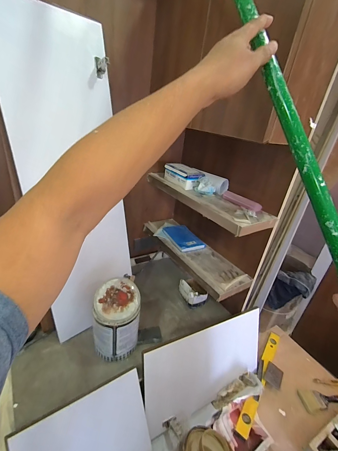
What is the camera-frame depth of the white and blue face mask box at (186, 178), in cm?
102.9
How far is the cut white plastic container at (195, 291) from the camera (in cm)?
110.5
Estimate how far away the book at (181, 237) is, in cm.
113.8
